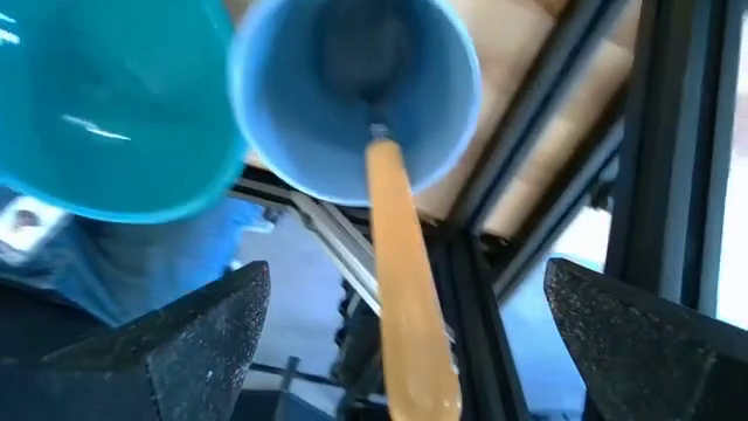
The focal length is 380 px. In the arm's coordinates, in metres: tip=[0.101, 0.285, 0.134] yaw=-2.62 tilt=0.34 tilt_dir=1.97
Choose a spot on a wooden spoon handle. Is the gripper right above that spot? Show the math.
Wooden spoon handle: at (402, 269)
Going straight down, the gripper lands at: (408, 258)
Error right in the picture ≈ -0.001 m
Error up in the picture ≈ -0.003 m
Picture right, in the arm's axes = (cos(yaw), sin(yaw)) = (cos(-2.62), sin(-2.62)) = (-0.867, -0.498)
Picture up, in the arm's axes = (-sin(yaw), cos(yaw)) = (0.498, -0.867)
Move = error right * picture right + error up * picture up = -0.001 * (-0.867, -0.498) + (-0.003) * (0.498, -0.867) = (-0.001, 0.003) m
Goal = tip + move = (0.101, 0.285) + (-0.001, 0.003) = (0.100, 0.288) m
Distance to move = sqrt((-0.001)^2 + 0.003^2) = 0.003 m
Lined up (within 0.02 m)? 0.003 < 0.02, so yes
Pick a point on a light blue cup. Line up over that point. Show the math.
Light blue cup: at (350, 95)
Going straight down, the gripper lands at: (408, 258)
Error right in the picture ≈ -0.027 m
Error up in the picture ≈ 0.005 m
Picture right, in the arm's axes = (cos(yaw), sin(yaw)) = (cos(-2.62), sin(-2.62)) = (-0.867, -0.498)
Picture up, in the arm's axes = (-sin(yaw), cos(yaw)) = (0.498, -0.867)
Move = error right * picture right + error up * picture up = -0.027 * (-0.867, -0.498) + 0.005 * (0.498, -0.867) = (0.026, 0.009) m
Goal = tip + move = (0.101, 0.285) + (0.026, 0.009) = (0.127, 0.294) m
Distance to move = sqrt(0.026^2 + 0.009^2) = 0.028 m
Already lined up (within 0.02 m)? 0.028 >= 0.02, so no
